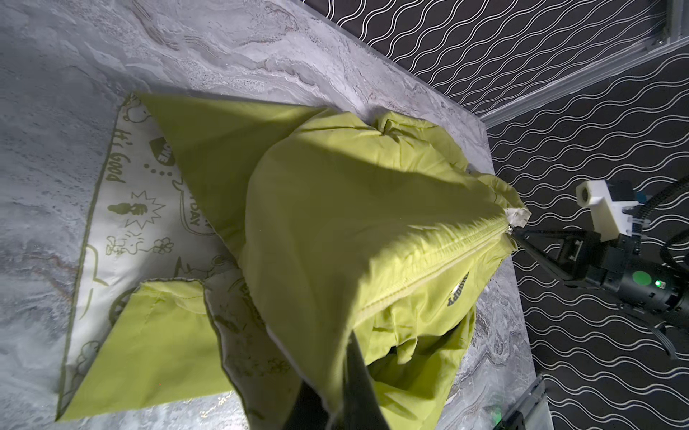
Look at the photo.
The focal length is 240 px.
(1) In terms of depth, which comes first from the camera: the point at column 67, row 228 or the point at column 378, row 145?
Solution: point at column 67, row 228
(2) I'd like the distance from the camera to the point at column 118, row 272. (in inches) Number only.
Solution: 7.8
(3) If I'm looking through this camera, how far away is the point at column 166, row 73, in inches? Number only.
Solution: 9.8
(4) Along the viewing direction, how far away is the point at column 624, row 61, in inches? Number only.
Solution: 23.4
(5) What distance is the point at column 111, row 119 from the camera at, in inches? Number only.
Solution: 8.4
(6) Given 20 inches, is the point at column 223, row 31 nearer the camera than that?
Solution: yes
(7) Could you tell me how far apart the point at column 111, row 119 and the point at column 67, row 228 really are, in inches? Number only.
Solution: 3.6
(8) How far is the point at column 223, row 31 away from the point at column 624, row 61, in inches? Number only.
Solution: 35.9
